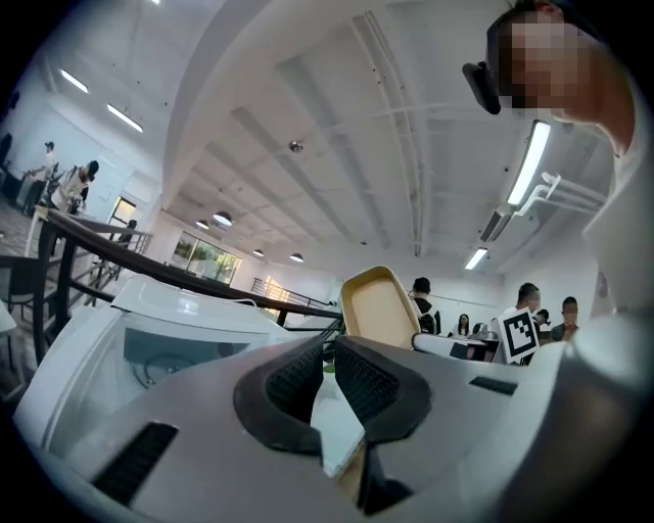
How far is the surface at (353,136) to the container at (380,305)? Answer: 2.92 m
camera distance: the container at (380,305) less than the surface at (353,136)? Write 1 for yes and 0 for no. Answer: 1
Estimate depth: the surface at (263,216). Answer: 5.80 m
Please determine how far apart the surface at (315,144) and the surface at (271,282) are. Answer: 6.01 m
